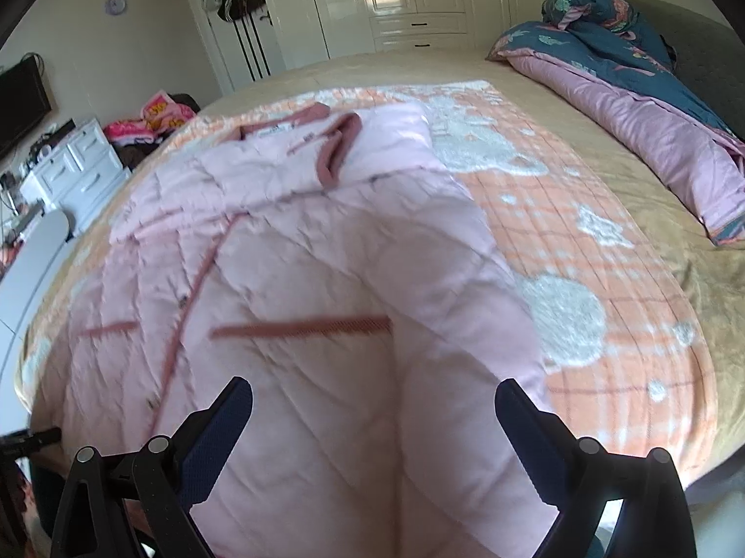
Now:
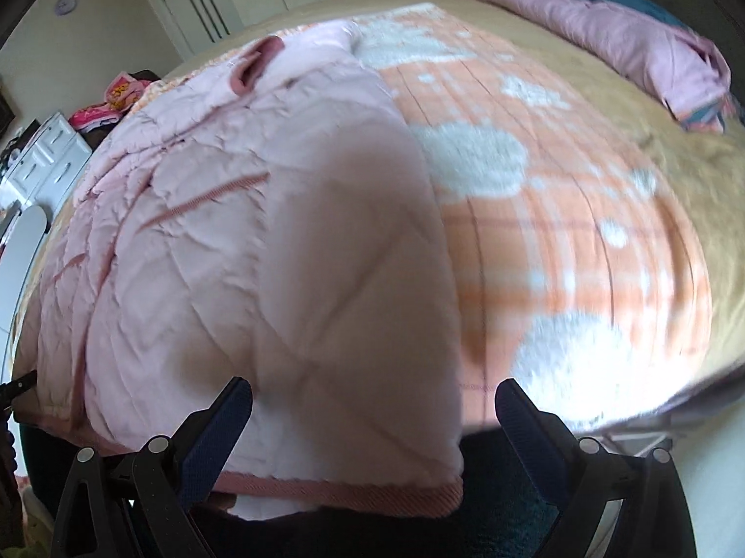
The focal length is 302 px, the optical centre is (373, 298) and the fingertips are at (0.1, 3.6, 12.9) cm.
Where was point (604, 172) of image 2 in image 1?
[657, 329]
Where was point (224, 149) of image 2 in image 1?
[314, 254]
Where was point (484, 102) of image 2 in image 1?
[565, 242]
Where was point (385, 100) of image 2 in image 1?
[492, 244]
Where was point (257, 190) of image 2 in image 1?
[382, 341]
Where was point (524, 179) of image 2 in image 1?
[603, 346]
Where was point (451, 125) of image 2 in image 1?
[544, 277]
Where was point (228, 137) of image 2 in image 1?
[314, 236]
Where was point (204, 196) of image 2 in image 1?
[312, 325]
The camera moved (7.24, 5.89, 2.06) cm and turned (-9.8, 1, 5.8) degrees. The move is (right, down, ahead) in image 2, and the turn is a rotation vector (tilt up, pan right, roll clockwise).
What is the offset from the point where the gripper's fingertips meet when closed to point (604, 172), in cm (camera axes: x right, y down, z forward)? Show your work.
Match in image 1: (657, 329)
Lens distortion: too large to triangulate
Depth by eye ≈ 14.7 cm
Right of the camera ≈ 15.7 cm
Down from the camera ≈ -8.6 cm
From the fingertips = (right, down, depth) − fingertips = (15.7, -8.6, 14.7) − (0.1, 3.6, 12.9) = (15.6, -12.2, 1.8) cm
Between the fingers? no
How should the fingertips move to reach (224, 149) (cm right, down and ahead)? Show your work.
Match in image 1: (314, 254)
Lens distortion: too large to triangulate
Depth by eye ≈ 21.5 cm
Right of the camera ≈ -12.9 cm
Down from the camera ≈ -13.0 cm
From the fingertips = (right, down, depth) − fingertips = (-12.9, -13.0, 21.5) − (0.1, 3.6, 12.9) = (-13.0, -16.6, 8.6) cm
Between the fingers? no
